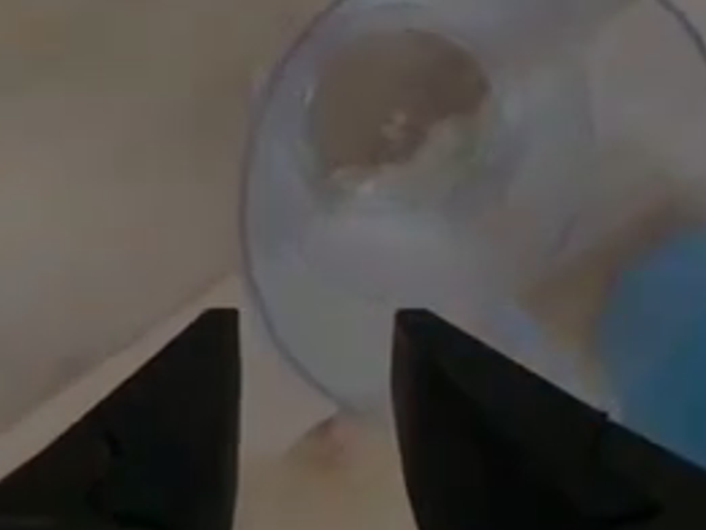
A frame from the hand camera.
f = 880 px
Work out how far the surface at x=358, y=144 is from the camera's viewpoint. Give it in centimetres. Roughly is fine. Write numbers in words.
=> twenty-one centimetres
For this photo, is the surface at x=642, y=493 or the surface at x=247, y=350 closer to the camera?
=> the surface at x=642, y=493
What's the length of the vector from the surface at x=315, y=269 to the surface at x=601, y=150? Give it in centimetres. Roughly is fine. Write numbers in words.
=> eight centimetres
how far between the surface at x=358, y=144 and the surface at x=642, y=493
Give it in centimetres. Roughly is fine. Write numbers in words.
=> fifteen centimetres
For the log: distance between the surface at x=163, y=98 and the surface at x=472, y=187? Give it in centimetres. Roughly is fine. Write numbers in words.
=> eight centimetres
